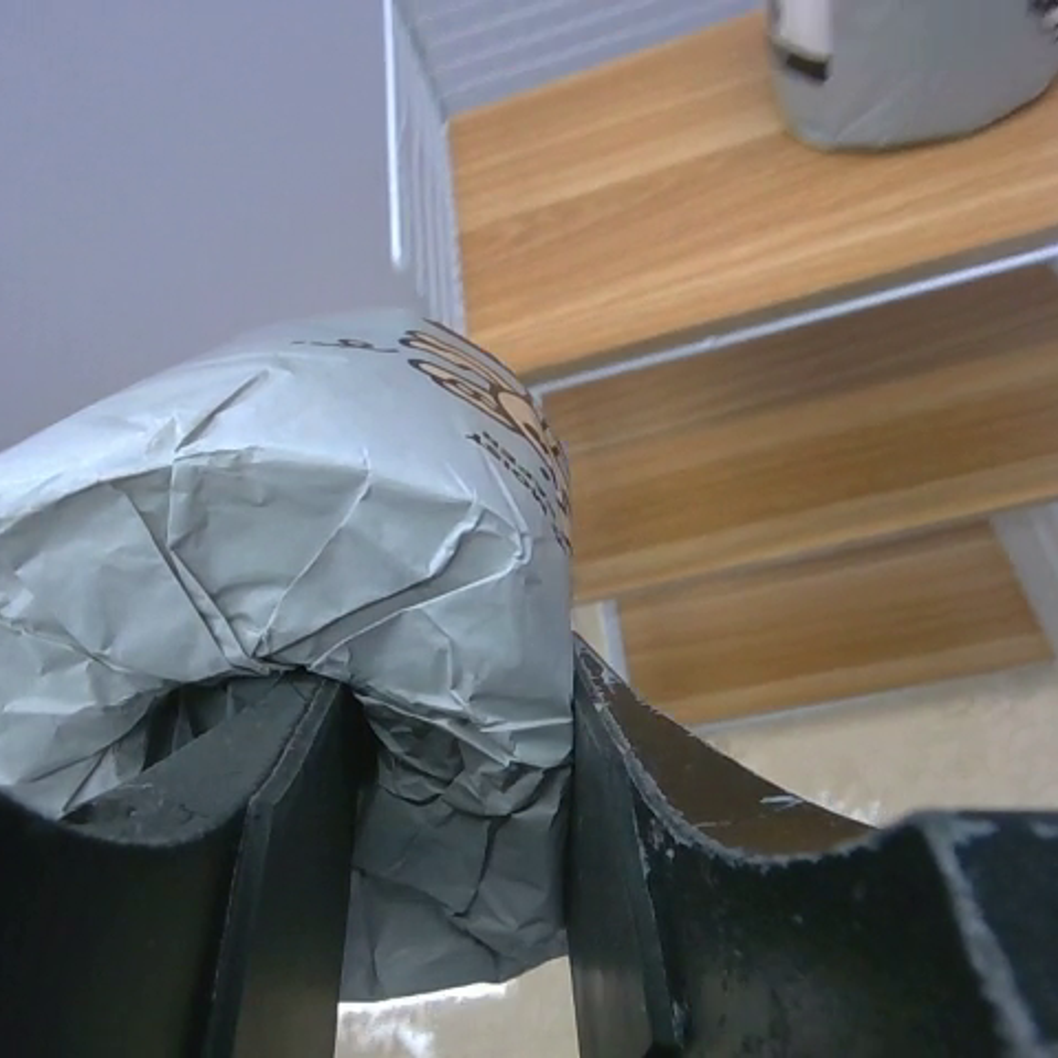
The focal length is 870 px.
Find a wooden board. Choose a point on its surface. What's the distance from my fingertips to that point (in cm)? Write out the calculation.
Where the fingertips would meet: pixel (454, 647), depth ≈ 14.9 cm
Wooden board: pixel (926, 607), depth ≈ 63.8 cm
Ahead = object depth - fingertip depth = 63.8 - 14.9 = 48.9 cm
Right of the fingertips ≈ 34.5 cm
Down from the fingertips ≈ 3.0 cm
Distance = sqrt(ahead^2 + right^2 + down^2) = sqrt(48.9^2 + 34.5^2 + 3.0^2) = 59.9 cm
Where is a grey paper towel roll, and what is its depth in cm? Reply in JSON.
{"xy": [873, 76], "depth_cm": 30.6}
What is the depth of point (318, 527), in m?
0.11
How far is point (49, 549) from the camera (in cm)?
10.6
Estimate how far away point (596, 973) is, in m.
0.10
